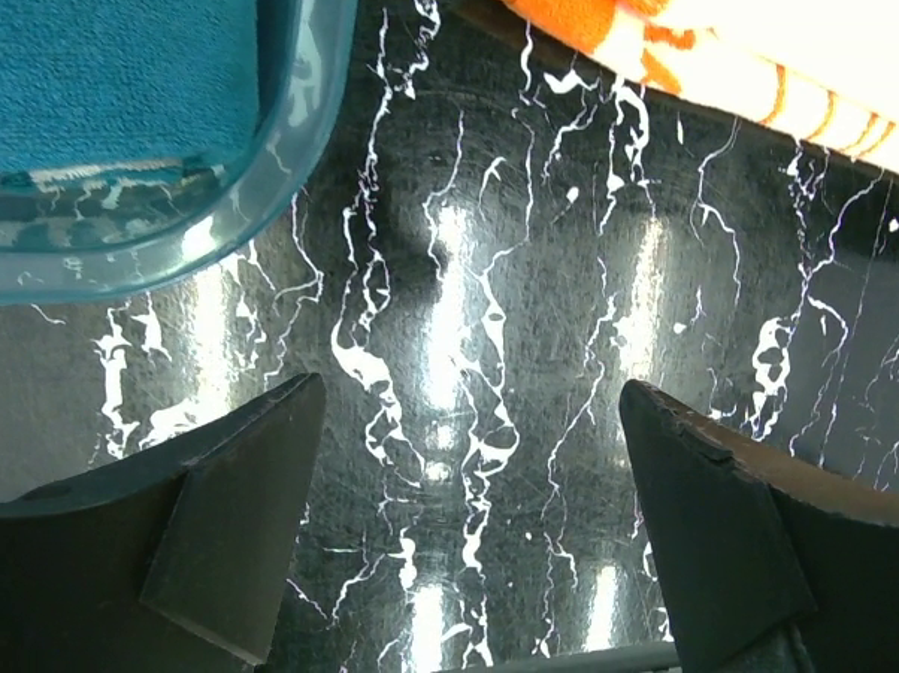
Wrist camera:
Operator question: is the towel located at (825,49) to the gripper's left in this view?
no
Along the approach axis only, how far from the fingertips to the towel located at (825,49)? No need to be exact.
7 inches
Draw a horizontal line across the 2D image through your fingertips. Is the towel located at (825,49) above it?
yes
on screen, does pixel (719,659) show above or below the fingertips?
below
